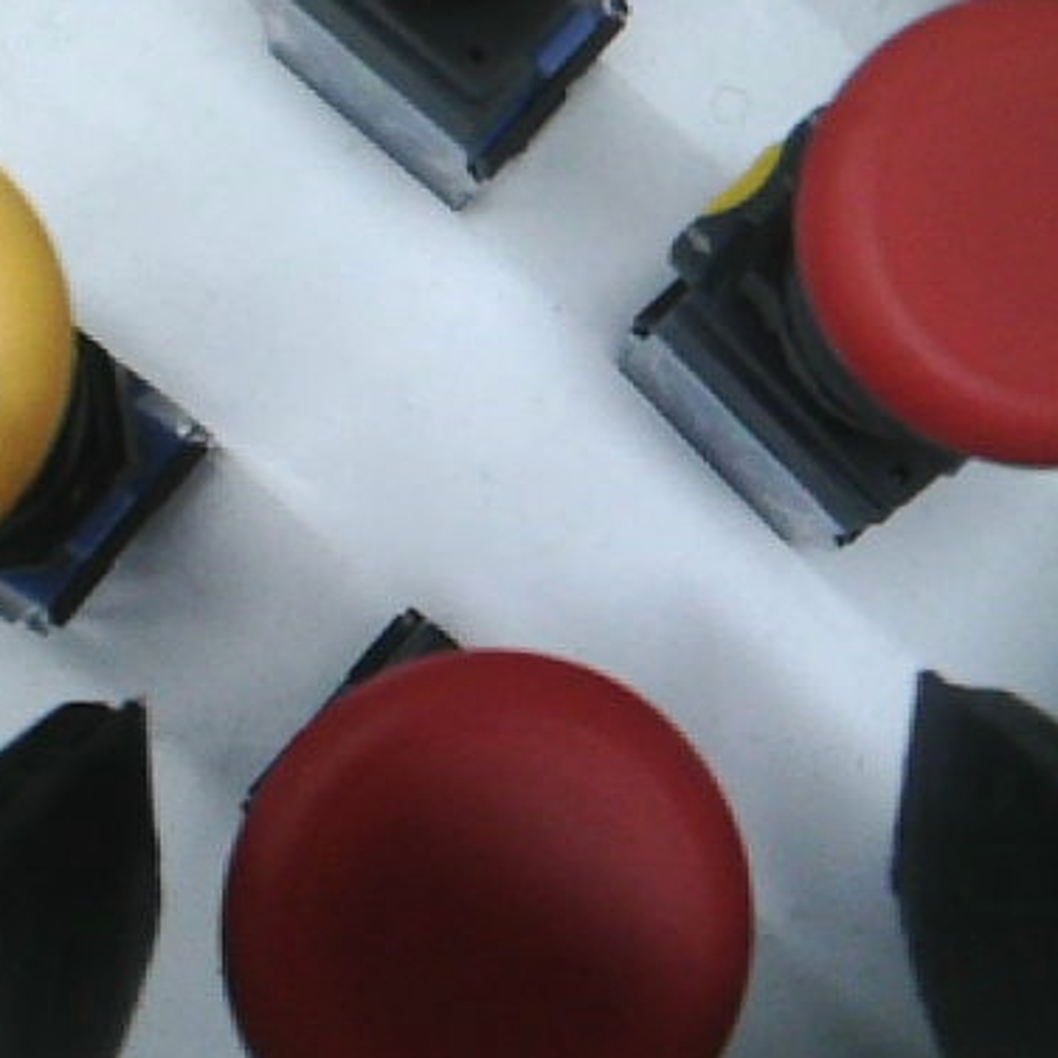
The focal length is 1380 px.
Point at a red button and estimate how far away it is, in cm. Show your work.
Location: (485, 924)
Endpoints: (223, 925), (749, 925)
Size in pixels = 749 − 223 = 526 px
Physical size ≈ 3.8 cm
Distance = focal length × physical size / size in pixels = 1380 × 3.8 / 526 = 10.0 cm
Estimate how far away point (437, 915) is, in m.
0.097
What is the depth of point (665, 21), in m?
0.186
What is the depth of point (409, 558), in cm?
17.5
